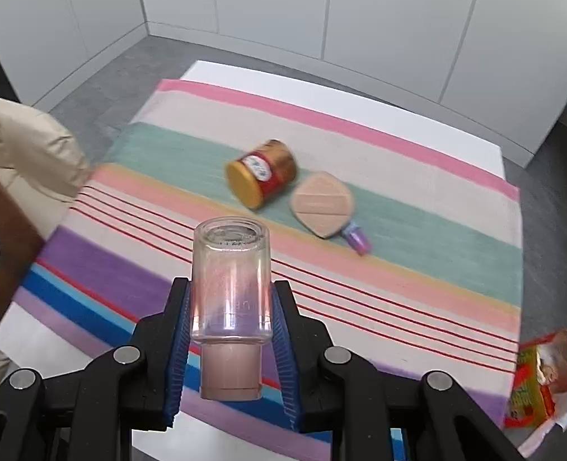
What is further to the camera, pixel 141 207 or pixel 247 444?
pixel 141 207

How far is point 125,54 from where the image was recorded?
1324 mm

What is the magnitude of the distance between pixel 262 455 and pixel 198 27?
1525 millimetres

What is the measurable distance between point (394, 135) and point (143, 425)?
19.05 inches

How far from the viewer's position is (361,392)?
0.221 ft

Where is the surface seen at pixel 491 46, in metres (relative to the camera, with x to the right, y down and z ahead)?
(0.695, -0.550, 0.837)

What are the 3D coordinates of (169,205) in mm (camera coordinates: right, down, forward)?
(-131, -28, 384)

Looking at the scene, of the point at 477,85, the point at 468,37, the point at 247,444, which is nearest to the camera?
the point at 247,444

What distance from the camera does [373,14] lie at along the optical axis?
0.955 m

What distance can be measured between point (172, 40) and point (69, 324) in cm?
150.7

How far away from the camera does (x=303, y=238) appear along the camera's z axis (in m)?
0.376

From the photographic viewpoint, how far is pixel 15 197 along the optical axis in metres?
0.421

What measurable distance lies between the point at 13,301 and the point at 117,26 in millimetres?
1413

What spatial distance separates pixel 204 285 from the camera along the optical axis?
0.106 m

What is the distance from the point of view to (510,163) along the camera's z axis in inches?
43.96

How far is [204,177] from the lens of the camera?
40.8cm

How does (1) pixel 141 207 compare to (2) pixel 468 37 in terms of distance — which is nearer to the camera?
(1) pixel 141 207
